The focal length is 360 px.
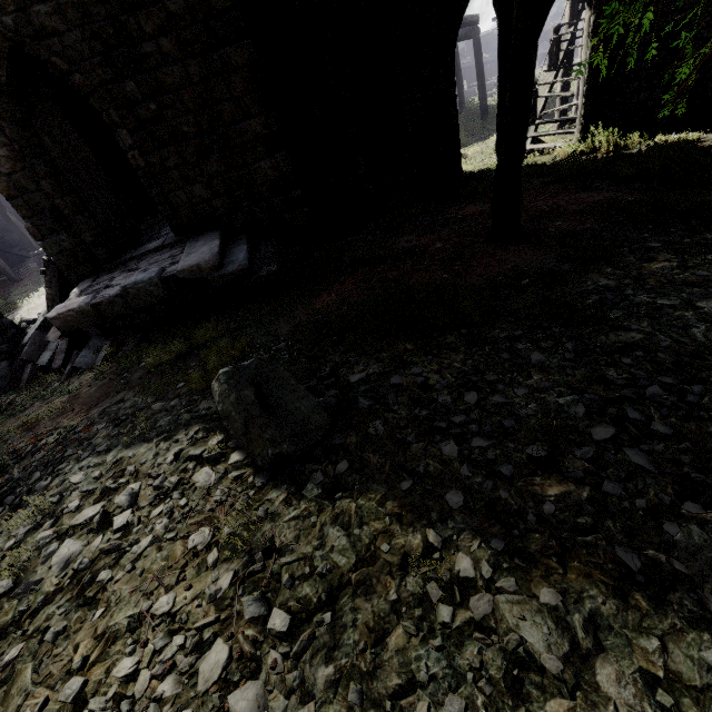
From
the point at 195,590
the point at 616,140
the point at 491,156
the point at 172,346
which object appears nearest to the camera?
the point at 195,590

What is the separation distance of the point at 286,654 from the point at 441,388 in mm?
2501

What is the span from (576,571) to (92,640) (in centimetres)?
322

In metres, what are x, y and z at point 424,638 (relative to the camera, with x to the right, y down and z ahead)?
(0.39, 1.60, 2.03)

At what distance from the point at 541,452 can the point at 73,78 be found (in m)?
10.0

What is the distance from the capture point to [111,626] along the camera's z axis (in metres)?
2.50

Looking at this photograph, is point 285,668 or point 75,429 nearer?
point 285,668

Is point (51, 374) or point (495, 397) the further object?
point (51, 374)

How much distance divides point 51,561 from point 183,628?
5.25 ft

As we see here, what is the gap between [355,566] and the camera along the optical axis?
8.00ft

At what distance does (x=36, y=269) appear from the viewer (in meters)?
20.7

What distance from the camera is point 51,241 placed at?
8.15 m

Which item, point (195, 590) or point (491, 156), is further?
point (491, 156)

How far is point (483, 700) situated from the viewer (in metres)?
1.76

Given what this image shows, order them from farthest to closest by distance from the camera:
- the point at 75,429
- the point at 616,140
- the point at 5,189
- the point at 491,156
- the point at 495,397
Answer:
the point at 491,156 → the point at 616,140 → the point at 5,189 → the point at 75,429 → the point at 495,397

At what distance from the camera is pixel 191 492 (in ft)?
11.1

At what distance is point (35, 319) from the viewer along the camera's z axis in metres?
8.53

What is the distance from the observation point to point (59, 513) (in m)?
3.59

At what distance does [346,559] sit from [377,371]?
2170mm

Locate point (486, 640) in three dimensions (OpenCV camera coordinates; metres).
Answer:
(0.71, 1.55, 1.94)

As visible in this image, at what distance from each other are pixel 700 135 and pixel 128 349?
46.2 ft

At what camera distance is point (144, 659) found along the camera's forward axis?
2.28 metres

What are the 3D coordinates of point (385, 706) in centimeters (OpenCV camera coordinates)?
(15, 180, 183)
